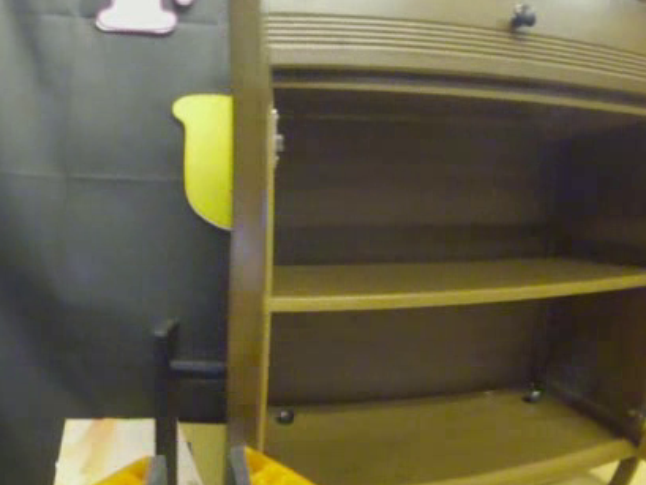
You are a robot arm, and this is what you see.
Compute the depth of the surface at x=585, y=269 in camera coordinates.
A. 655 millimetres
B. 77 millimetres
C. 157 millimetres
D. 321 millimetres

A. 655 millimetres

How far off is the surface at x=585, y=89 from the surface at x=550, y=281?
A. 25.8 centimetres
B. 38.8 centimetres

A. 25.8 centimetres

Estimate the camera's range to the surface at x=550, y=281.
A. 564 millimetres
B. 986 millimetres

A. 564 millimetres

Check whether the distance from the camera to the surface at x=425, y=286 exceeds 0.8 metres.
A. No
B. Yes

A. No

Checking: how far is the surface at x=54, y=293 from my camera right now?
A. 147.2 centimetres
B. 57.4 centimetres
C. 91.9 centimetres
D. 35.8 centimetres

C. 91.9 centimetres

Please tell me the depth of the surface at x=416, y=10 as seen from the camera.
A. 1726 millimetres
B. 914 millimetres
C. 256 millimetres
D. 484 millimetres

D. 484 millimetres

